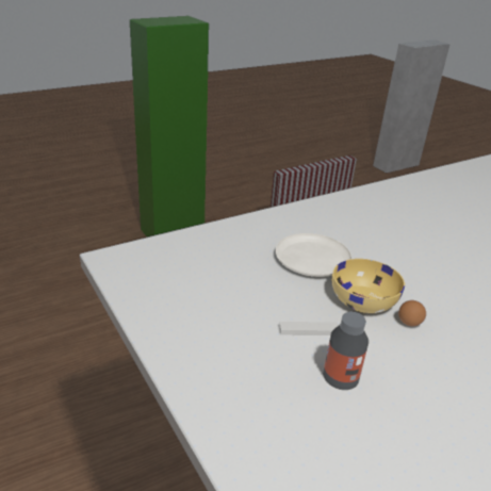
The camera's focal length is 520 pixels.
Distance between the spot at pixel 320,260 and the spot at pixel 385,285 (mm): 125
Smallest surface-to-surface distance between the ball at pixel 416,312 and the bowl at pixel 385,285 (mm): 7
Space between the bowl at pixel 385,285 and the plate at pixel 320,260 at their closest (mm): 14
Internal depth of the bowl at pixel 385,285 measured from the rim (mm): 41
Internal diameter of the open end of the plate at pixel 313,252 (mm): 132
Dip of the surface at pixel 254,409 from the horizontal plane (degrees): 0
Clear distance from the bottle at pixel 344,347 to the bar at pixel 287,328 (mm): 57
